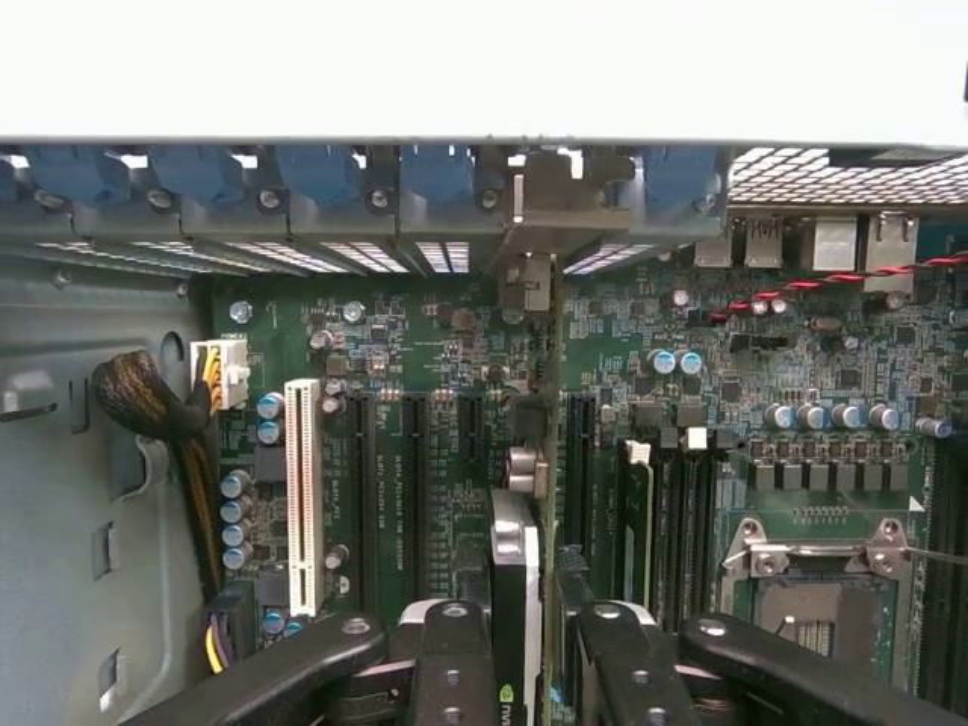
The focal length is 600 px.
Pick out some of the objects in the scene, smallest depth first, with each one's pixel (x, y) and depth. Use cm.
- black cable bundle: [130, 387], 15.4 cm
- red and black wire: [809, 285], 18.2 cm
- green motherboard: [738, 465], 22.7 cm

